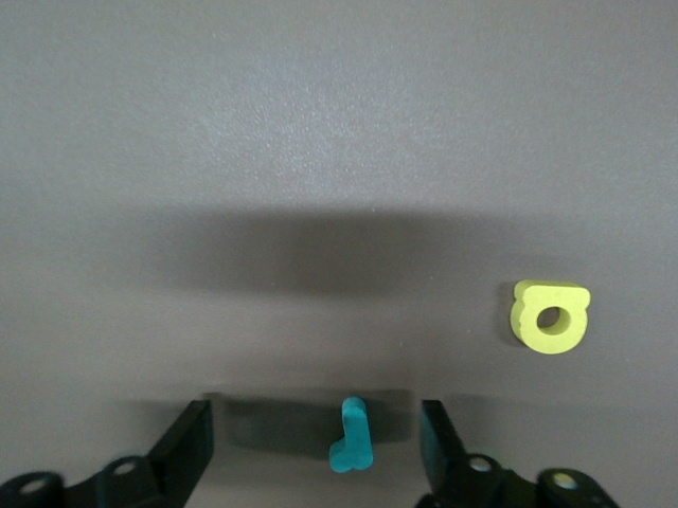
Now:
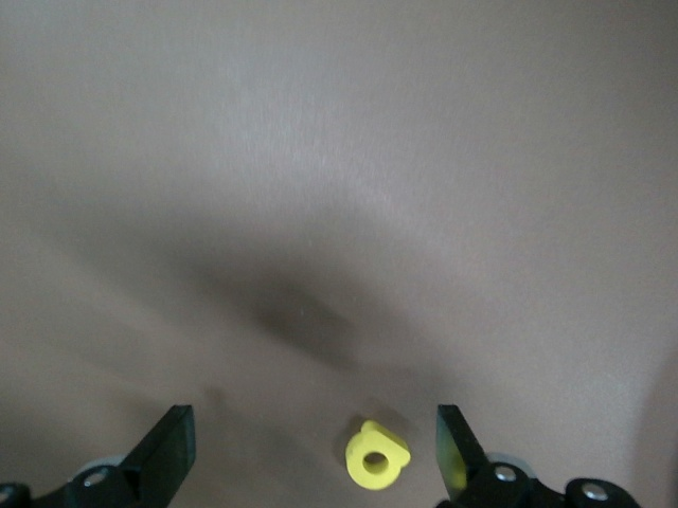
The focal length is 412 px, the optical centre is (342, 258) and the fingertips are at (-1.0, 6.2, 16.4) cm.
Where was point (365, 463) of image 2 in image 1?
[541, 327]
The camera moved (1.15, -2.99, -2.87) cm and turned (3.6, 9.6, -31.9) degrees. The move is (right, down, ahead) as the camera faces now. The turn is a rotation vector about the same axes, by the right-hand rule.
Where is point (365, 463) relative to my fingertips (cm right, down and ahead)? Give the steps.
Same point in image 1: (541, 327)
Lens distortion: small
Corrected for the turn = (541, 327) rotated by (-3.6, -9.6, 31.9) degrees = (398, 422)
Parallax in y = 422 - 463 = -41 px
Pixels from centre = 422 - 258 = 164 px
Depth = (focal length * move down - pixels from centre * move ahead) / parallax = (412 * (-2.99) - 164 * (-2.87)) / (-41) = (-1231.88 - (-470.68)) / (-41) = -761.2 / (-41) = 18.6 cm
Right of the camera = (x - centre x) * depth / focal length = (365 - 342) * 18.6 / 412 = 1.0 cm
Down from the camera = (y - centre y) * depth / focal length = (463 - 258) * 18.6 / 412 = 9.3 cm
From the fingertips = (right, down, depth) - fingertips = (1.0, 9.3, 18.6) - (-1.0, 6.2, 16.4) = (2.0, 3.1, 2.2) cm
Is that point where the fingertips would close? no
